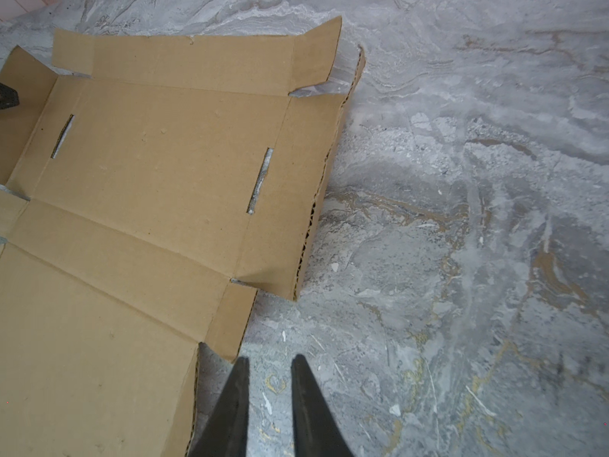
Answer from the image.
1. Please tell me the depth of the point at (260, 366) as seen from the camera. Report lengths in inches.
7.1 in
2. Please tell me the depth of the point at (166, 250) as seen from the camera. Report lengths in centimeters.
21.1 cm
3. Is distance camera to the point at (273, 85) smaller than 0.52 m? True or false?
true
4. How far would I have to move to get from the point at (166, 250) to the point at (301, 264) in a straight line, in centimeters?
12.0 cm
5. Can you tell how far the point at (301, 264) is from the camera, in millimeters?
191 mm
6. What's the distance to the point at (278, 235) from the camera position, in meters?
0.199 m
